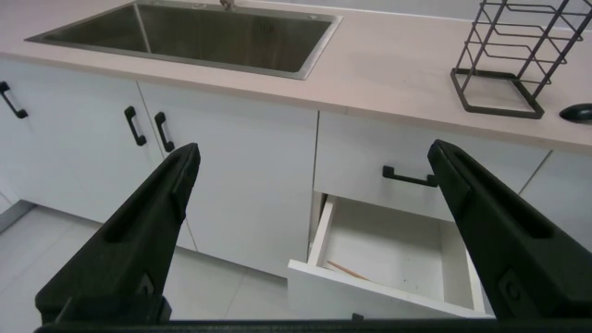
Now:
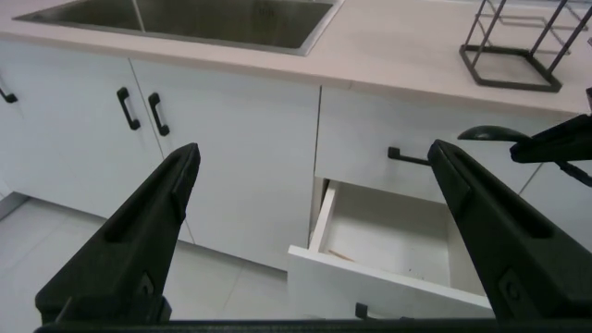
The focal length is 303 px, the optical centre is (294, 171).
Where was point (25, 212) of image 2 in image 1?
[31, 219]
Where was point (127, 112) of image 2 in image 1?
[133, 129]
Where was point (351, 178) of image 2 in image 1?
[348, 194]
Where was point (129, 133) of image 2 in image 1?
[135, 148]
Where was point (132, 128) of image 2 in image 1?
[138, 143]
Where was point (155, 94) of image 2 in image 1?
[161, 113]
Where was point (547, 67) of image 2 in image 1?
[531, 93]
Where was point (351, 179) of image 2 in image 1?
[348, 195]
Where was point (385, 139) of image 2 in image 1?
[379, 158]
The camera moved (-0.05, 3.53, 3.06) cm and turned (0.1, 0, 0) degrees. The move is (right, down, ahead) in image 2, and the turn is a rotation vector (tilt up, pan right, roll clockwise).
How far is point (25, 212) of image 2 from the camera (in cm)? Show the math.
Same point in image 1: (31, 219)
Lens distortion: small
Corrected for the turn = (31, 219) rotated by (-0.1, 0, 0) degrees = (31, 220)
Parallax in y = 220 - 212 = 8 px, too small to triangulate
Estimated depth: about 116.6 cm
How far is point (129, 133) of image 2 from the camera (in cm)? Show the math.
Same point in image 1: (135, 148)
Lens distortion: small
Corrected for the turn = (135, 148) rotated by (-0.1, 0, 0) degrees = (135, 149)
Parallax in y = 149 - 133 = 16 px
Pixels from centre = 149 - 171 = -22 px
Depth = (focal length * move down - pixels from centre * move ahead) / parallax = (303 * 3.53 - (-22) * 3.06) / 16 = (1069.59 - (-67.32)) / 16 = 1136.91 / 16 = 71.1 cm
